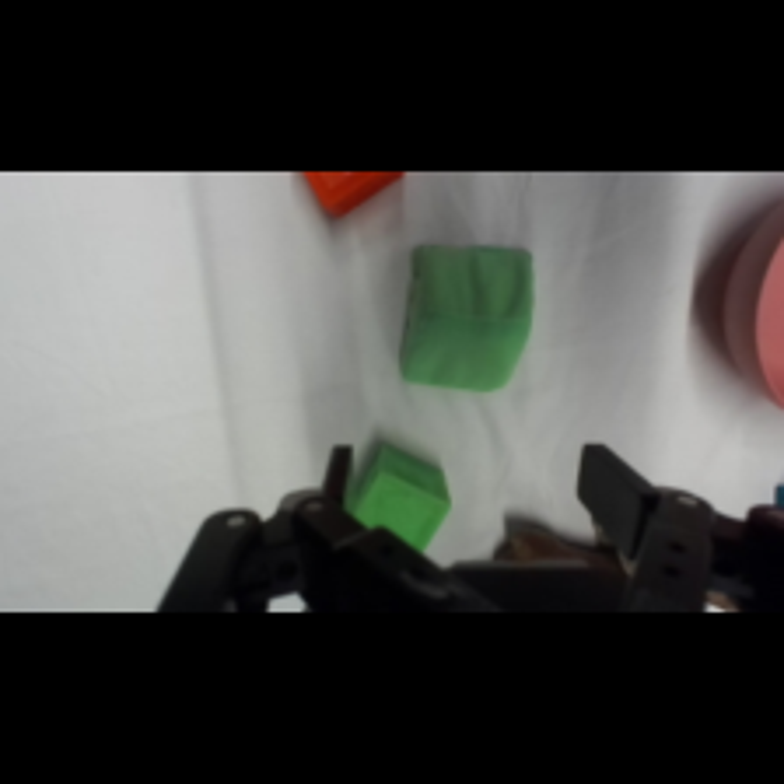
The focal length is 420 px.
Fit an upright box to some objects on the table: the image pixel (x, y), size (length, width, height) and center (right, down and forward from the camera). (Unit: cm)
1. bright green block: [470, 309], [9.6, 8.0, 4.2], [5.0, -4.9, 28.7] cm

